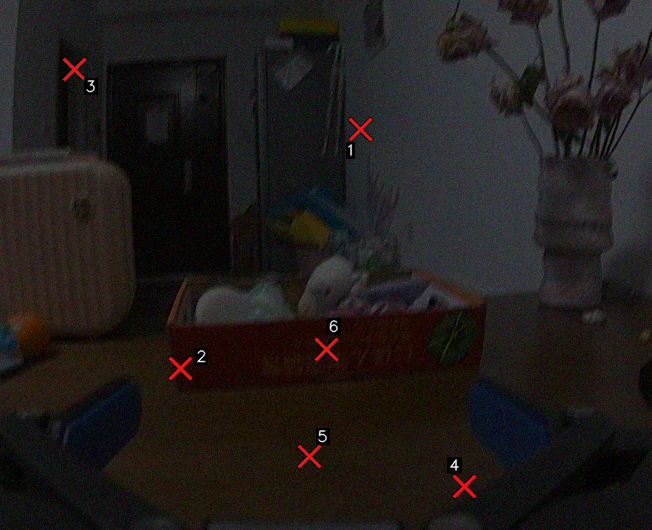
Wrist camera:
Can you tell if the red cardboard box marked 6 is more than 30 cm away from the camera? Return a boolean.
true
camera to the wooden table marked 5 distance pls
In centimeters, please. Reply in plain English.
It's about 37.2 cm away.
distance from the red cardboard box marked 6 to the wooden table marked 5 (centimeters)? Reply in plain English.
14.7 cm or so.
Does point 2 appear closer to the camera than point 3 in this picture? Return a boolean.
true
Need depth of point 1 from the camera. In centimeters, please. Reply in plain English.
Maybe 287.9 cm.
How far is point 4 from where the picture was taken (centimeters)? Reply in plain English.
Its depth is about 32.3 cm.
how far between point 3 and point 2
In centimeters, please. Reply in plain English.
Roughly 423.9 cm.
